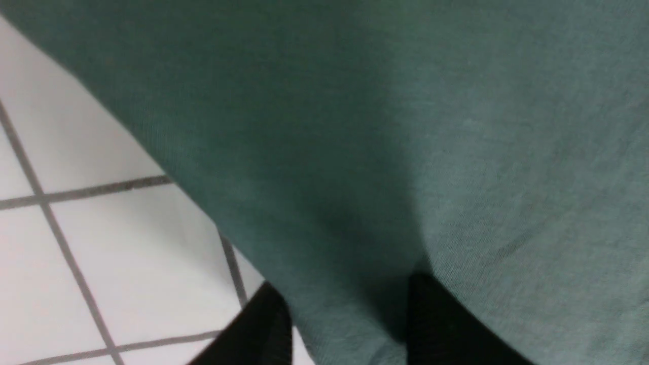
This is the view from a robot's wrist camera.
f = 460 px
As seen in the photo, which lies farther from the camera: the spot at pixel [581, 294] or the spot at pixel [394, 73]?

the spot at pixel [581, 294]

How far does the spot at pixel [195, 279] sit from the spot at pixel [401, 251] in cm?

around 5.5 cm

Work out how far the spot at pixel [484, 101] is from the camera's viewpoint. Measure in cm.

around 10.3 cm

